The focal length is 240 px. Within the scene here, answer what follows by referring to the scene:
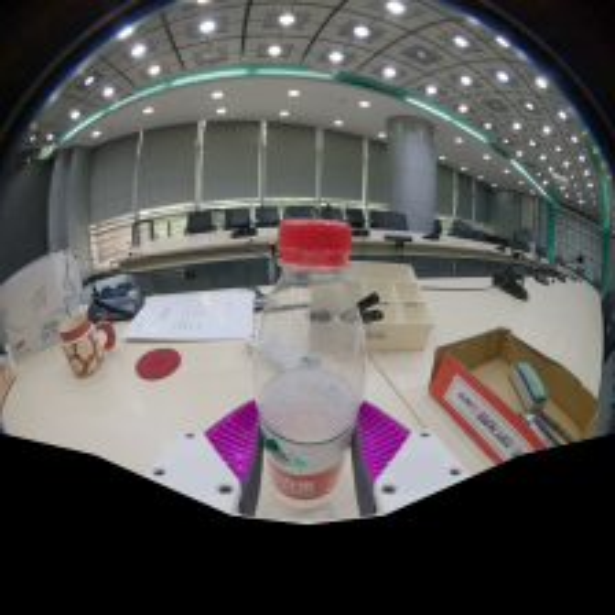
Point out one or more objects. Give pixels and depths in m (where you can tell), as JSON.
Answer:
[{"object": "pale table", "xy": [166, 385], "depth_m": 0.298}, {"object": "red cap", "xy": [314, 242]}, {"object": "clear plastic water bottle", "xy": [308, 358]}, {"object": "open cardboard box", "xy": [509, 391]}, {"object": "pale tray", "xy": [393, 303], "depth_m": 0.429}]

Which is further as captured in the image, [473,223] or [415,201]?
[473,223]

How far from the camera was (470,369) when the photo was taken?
0.338 m

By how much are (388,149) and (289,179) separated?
2.238 meters

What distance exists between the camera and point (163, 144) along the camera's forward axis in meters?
3.278

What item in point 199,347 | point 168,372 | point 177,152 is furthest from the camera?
point 177,152

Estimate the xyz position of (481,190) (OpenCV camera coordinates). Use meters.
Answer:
(6.696, -4.471, 6.567)

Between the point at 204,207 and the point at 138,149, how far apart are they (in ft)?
7.128

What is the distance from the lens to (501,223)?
6.370m

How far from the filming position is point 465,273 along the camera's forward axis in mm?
2169

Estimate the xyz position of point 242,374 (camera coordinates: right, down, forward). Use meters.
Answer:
(-0.099, 0.103, 0.341)

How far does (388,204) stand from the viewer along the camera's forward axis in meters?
4.086

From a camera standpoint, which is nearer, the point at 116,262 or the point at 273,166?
the point at 116,262

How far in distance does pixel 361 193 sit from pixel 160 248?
5.218m

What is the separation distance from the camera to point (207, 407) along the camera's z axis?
0.272 metres

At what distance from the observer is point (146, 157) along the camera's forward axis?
3.239m

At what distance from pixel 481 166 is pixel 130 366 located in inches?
316.96

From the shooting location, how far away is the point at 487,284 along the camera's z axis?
85.3 cm
